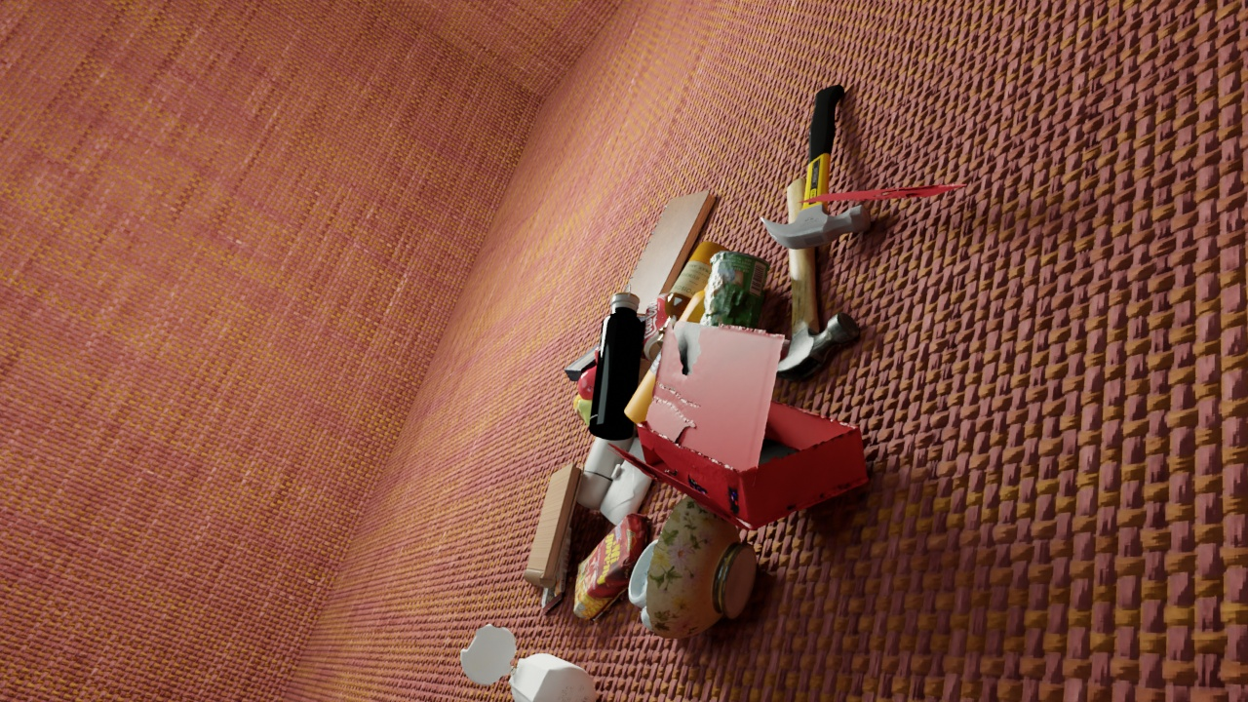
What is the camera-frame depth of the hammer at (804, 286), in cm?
105.3
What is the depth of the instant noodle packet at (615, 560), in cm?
111.9
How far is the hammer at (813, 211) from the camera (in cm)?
111.0
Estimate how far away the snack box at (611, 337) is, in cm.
141.3
